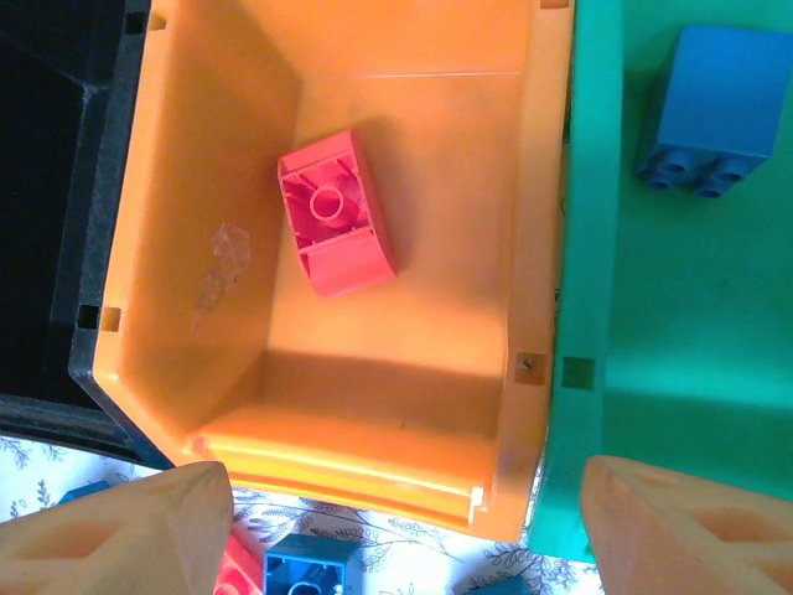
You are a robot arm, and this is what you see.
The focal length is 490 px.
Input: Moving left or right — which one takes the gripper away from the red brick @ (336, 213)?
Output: Right.
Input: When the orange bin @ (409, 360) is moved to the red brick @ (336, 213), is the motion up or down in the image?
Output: Up.
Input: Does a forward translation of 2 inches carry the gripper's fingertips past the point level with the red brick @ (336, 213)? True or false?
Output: False.
